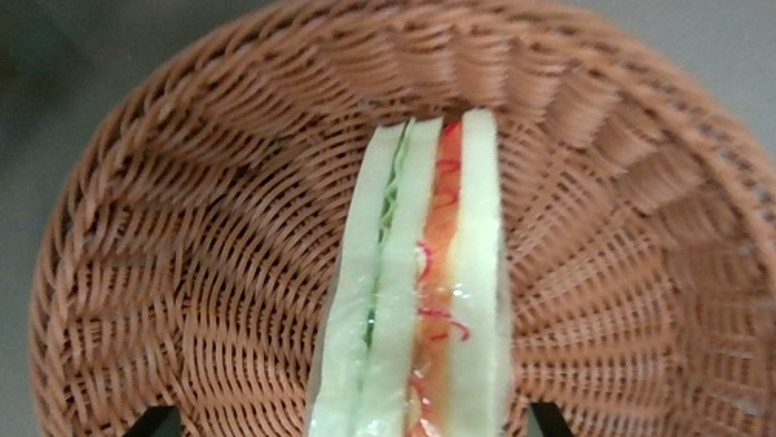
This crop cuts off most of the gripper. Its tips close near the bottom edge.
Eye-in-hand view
In the left-right direction, how far is the round reddish-brown wicker basket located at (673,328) from the fingers (m)? Round it.
right 0.11
Distance of the round reddish-brown wicker basket from the lens (m)? Round it. Leave out the unit.
0.25
